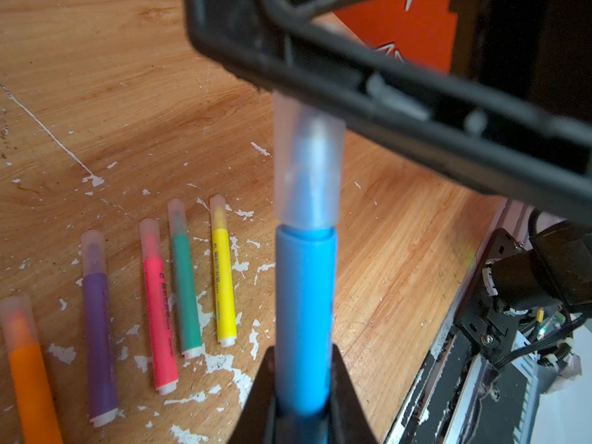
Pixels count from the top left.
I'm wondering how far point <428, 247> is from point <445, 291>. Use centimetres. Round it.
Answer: It's about 6 centimeters.
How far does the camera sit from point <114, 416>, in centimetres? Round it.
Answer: That's 18 centimeters.
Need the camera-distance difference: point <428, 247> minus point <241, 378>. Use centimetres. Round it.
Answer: Point <428, 247> is 13 centimeters farther back.
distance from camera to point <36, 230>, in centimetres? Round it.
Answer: I'd say 22 centimeters.
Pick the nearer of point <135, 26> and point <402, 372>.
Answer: Point <402, 372> is closer.
